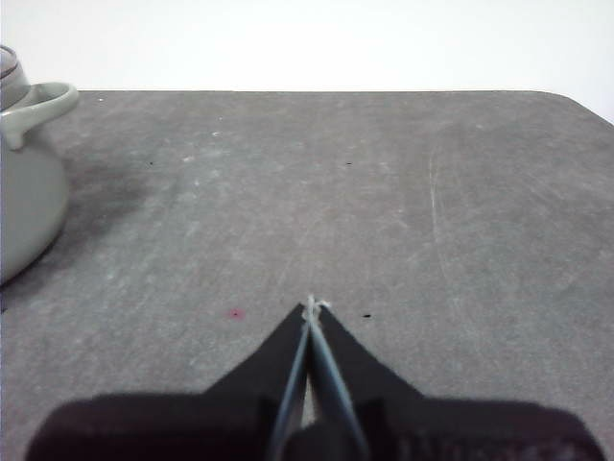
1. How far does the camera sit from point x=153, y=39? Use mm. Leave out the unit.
685
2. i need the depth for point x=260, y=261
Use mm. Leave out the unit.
338
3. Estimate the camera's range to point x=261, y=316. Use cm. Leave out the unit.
28.9
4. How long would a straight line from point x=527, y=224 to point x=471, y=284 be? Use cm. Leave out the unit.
10.8
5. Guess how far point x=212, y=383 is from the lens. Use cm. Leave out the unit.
24.6
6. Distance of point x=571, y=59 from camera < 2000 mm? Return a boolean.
true
